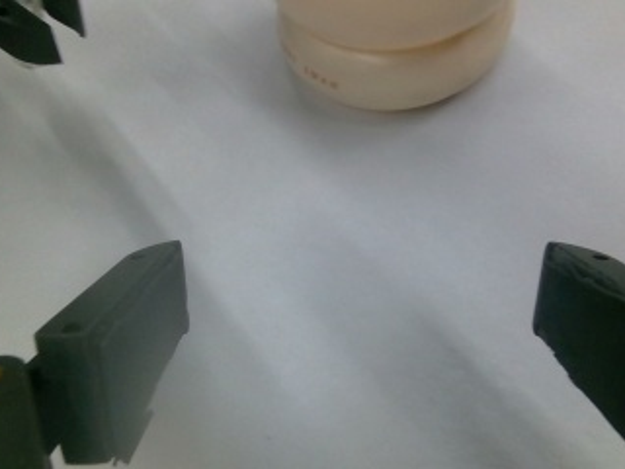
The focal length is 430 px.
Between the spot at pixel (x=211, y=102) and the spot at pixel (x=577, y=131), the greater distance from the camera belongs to the spot at pixel (x=211, y=102).
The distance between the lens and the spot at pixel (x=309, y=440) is 13.5 centimetres.
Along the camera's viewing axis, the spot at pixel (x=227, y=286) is 16.2 centimetres out.
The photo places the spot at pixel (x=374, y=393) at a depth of 13.7 centimetres.
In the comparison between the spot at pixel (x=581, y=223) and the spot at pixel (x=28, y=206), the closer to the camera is the spot at pixel (x=581, y=223).
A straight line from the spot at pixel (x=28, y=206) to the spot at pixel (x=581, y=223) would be 23.0 centimetres long.
